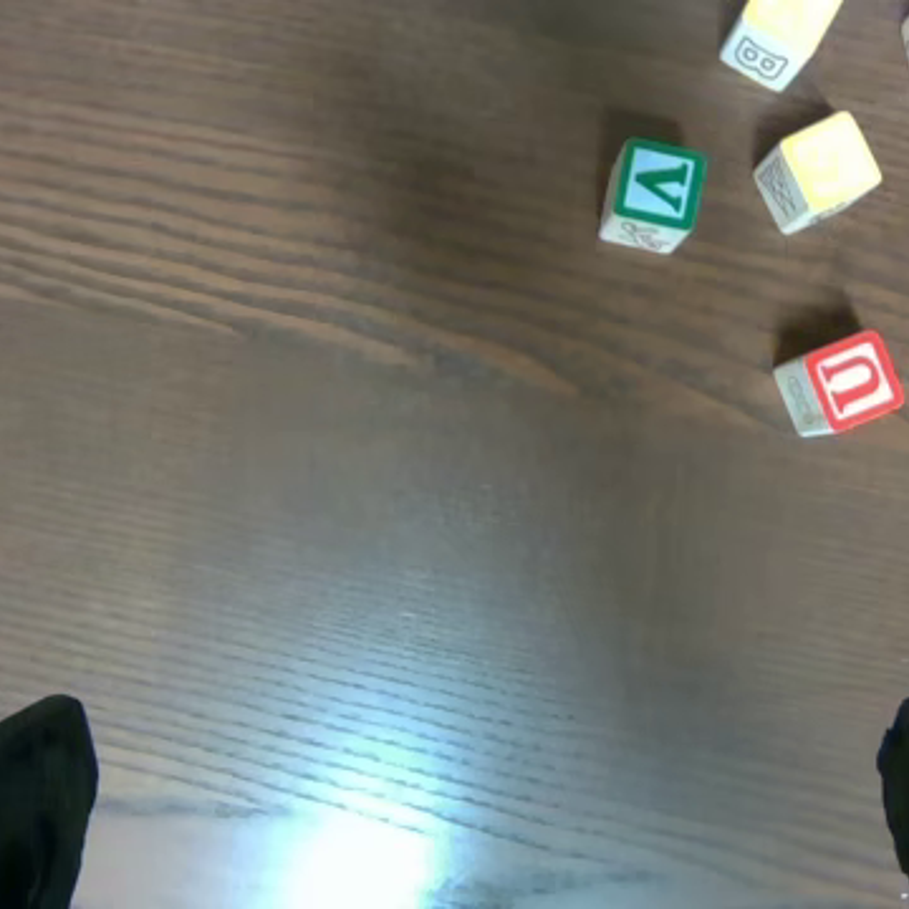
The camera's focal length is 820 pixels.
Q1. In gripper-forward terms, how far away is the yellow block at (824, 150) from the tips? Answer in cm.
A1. 25 cm

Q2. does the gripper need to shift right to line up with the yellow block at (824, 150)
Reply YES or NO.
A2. YES

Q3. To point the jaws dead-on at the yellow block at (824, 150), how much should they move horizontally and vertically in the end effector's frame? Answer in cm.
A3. right: 13 cm and up: 4 cm

